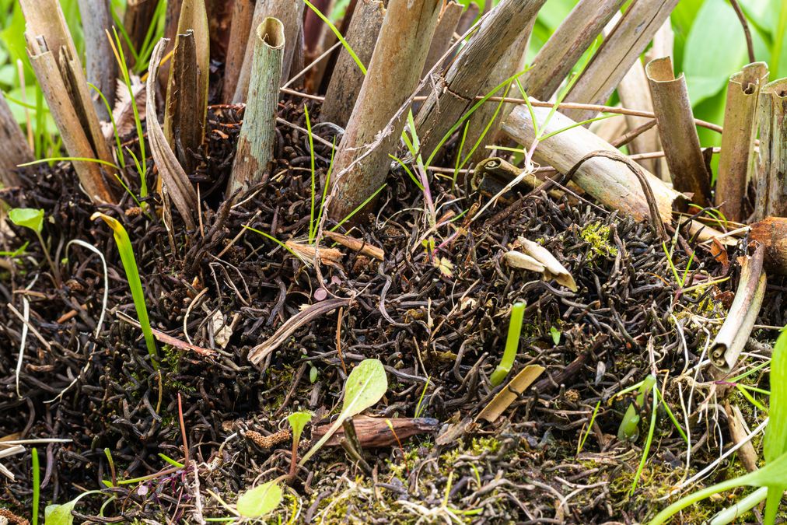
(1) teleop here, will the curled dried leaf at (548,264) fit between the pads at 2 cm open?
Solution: yes
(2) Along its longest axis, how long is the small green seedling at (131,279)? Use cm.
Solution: 4.6
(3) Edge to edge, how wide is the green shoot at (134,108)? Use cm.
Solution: 0.2
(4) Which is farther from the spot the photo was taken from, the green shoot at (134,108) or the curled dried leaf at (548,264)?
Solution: green shoot
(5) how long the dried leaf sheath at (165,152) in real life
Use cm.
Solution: 5.9
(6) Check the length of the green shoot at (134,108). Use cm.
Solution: 6.1
